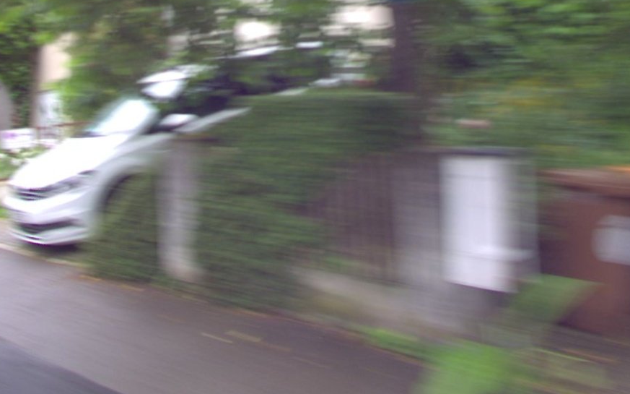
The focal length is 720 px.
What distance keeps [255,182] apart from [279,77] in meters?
1.96

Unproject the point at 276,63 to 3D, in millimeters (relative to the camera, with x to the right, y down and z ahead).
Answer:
(-353, -1180, 6496)

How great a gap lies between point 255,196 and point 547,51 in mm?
5128

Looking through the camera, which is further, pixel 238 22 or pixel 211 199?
pixel 238 22

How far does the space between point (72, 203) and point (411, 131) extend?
3586 millimetres

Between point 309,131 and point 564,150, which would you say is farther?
point 564,150

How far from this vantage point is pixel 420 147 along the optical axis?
179 inches

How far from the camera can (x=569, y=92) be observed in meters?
7.62

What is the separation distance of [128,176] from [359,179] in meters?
3.38

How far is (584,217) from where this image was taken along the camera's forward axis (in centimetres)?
431

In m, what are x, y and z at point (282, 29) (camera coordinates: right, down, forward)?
(-0.35, -1.74, 7.56)

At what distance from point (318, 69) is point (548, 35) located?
10.1ft

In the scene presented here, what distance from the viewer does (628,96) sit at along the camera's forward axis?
7.15 m

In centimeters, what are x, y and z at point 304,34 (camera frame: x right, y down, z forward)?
(-10, -151, 676)

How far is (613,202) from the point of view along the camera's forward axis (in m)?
4.16

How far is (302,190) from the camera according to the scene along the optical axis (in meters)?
4.43

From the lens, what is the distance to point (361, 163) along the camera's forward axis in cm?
416

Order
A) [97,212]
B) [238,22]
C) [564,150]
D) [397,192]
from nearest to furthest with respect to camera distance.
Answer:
[397,192]
[564,150]
[97,212]
[238,22]

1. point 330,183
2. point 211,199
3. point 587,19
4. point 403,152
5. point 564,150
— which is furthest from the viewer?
point 587,19

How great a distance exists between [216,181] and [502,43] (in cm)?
351

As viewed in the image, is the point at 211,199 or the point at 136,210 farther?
the point at 136,210

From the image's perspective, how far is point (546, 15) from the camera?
29.9 feet

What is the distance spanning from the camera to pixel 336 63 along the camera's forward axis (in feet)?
28.3
